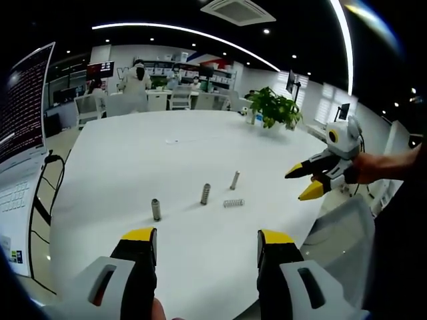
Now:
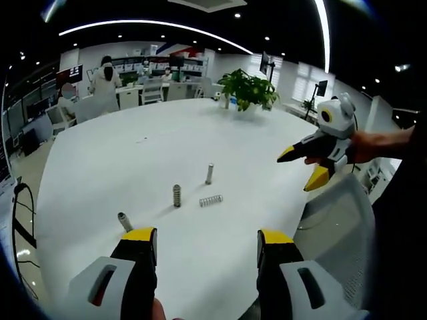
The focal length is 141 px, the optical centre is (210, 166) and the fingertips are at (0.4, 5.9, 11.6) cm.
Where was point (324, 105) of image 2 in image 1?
[332, 126]
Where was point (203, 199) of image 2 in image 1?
[227, 200]
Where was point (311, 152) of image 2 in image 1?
[317, 170]
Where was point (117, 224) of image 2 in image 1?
[142, 211]
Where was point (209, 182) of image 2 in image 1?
[233, 187]
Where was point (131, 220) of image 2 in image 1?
[161, 209]
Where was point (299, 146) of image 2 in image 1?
[307, 164]
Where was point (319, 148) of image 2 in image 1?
[325, 167]
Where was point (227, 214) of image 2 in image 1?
[247, 218]
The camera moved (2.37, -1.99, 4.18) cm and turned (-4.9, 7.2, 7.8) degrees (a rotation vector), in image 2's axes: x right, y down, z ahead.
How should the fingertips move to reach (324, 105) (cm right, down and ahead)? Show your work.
Same point in image 1: (332, 126)
Lens distortion: too large to triangulate
Depth by eye ≈ 17.4 cm
Right of the camera ≈ 20.6 cm
Down from the camera ≈ -11.0 cm
From the fingertips = (right, down, depth) - fingertips = (20.6, -11.0, 17.4) - (0.4, 5.9, 11.6) = (20.2, -16.9, 5.8) cm
Would closing now pinch that exact spot? no
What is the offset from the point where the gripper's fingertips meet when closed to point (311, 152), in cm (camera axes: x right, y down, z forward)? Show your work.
Same point in image 1: (317, 170)
Lens distortion: too large to triangulate
Depth by eye ≈ 24.3 cm
Right of the camera ≈ 21.4 cm
Down from the camera ≈ -3.0 cm
From the fingertips = (right, down, depth) - fingertips = (21.4, -3.0, 24.3) - (0.4, 5.9, 11.6) = (21.0, -8.9, 12.7) cm
Would closing now pinch that exact spot? no
